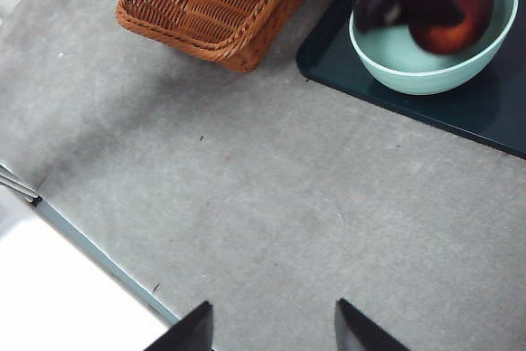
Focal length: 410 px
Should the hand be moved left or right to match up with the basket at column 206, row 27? left
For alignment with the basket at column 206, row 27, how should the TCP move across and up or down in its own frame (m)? 0.074 left, 0.103 up
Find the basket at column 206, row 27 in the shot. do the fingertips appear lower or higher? lower
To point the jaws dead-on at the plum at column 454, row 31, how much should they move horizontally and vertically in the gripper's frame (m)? 0.136 right, 0.090 up
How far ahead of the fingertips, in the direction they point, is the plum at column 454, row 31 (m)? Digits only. 0.233
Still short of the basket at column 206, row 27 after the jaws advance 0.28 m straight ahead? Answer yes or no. yes
